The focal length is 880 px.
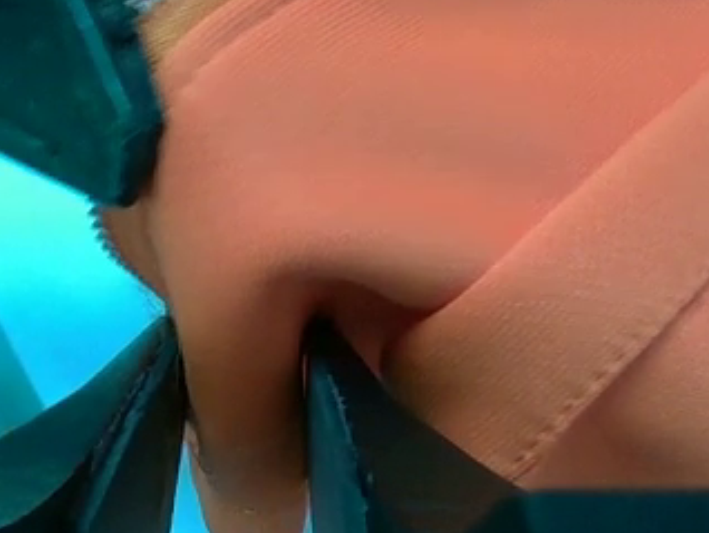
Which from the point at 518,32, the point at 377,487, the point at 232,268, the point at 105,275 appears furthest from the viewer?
the point at 105,275

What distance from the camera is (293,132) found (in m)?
0.12

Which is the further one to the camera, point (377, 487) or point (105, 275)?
point (105, 275)

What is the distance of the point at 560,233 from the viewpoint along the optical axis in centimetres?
12.9

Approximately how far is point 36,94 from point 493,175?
0.07 meters

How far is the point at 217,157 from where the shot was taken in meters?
0.11

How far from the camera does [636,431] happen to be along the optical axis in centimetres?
14.6

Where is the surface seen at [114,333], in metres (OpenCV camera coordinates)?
(-0.112, 0.031, 0.401)

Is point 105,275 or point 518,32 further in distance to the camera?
point 105,275

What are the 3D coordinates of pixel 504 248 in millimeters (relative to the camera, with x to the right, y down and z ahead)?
(21, -3, 127)

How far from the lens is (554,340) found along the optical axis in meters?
0.13

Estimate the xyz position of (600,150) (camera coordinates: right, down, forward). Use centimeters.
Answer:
(3.8, -1.8, 13.7)

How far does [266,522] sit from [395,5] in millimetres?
94

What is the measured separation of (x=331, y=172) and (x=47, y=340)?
33.5 centimetres

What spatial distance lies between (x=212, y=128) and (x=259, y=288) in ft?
0.07

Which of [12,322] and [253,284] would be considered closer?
[253,284]

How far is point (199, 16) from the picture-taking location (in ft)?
0.38

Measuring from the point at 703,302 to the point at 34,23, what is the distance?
109 mm

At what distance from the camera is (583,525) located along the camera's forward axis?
3.4cm

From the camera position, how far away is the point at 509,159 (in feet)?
0.43

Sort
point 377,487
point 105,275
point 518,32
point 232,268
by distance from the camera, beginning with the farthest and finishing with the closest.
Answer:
point 105,275
point 518,32
point 232,268
point 377,487

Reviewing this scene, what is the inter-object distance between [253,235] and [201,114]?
1.7 centimetres

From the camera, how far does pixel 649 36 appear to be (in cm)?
14.5
